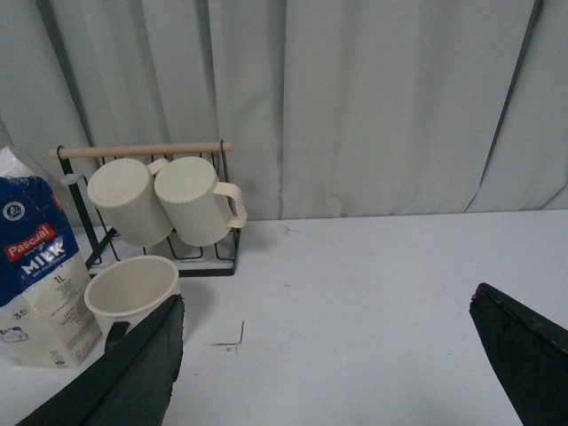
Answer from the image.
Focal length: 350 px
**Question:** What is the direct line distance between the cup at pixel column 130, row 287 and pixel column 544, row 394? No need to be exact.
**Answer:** approx. 422 millimetres

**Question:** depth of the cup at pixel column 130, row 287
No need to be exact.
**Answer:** approx. 419 millimetres

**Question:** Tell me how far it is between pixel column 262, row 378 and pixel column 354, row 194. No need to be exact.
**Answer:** approx. 348 millimetres

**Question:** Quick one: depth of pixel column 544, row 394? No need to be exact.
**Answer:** approx. 73 millimetres

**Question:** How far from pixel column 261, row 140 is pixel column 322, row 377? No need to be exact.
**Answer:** approx. 337 millimetres

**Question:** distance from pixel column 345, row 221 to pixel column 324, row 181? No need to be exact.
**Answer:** approx. 92 millimetres

